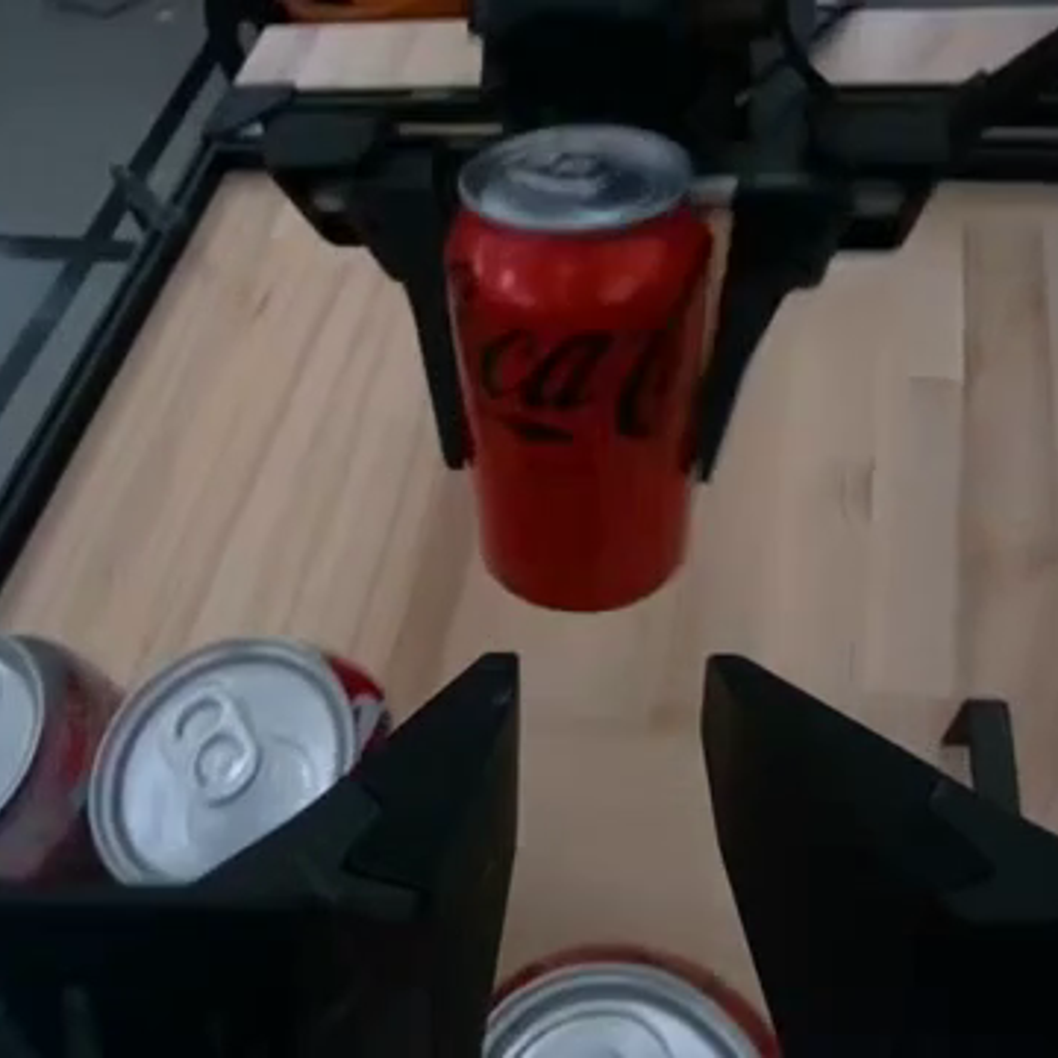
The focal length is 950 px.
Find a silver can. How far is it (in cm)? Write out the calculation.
Pixel: (227, 745)
Endpoints: (91, 833), (334, 674)
Apparent size = √((334 - 91)² + (833 - 674)²) = 290 px
Actual size ≈ 5.4 cm
Depth = focal length × actual size / apparent size = 950 × 5.4 / 290 = 17.7 cm
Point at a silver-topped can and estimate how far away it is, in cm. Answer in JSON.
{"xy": [621, 1000], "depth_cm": 15.5}
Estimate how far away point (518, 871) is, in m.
0.418
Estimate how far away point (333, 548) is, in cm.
52.5
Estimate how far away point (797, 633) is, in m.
0.458
